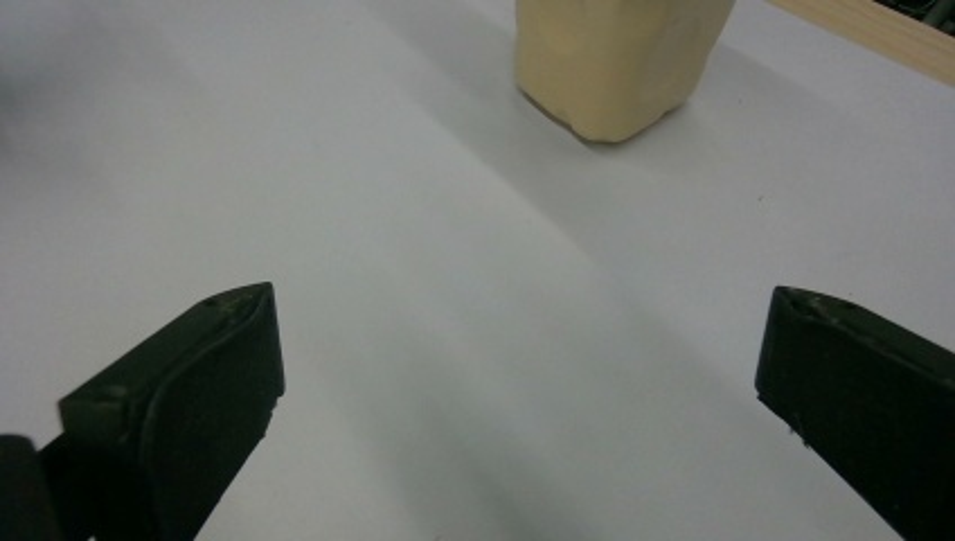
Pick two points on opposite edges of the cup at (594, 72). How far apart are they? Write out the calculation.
Actual span: about 9.4 cm
Edges: (514, 72), (701, 72)
Apparent span = 701 - 514 = 187 px
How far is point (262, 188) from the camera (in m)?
0.249
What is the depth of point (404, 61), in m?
0.298
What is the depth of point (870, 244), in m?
0.224
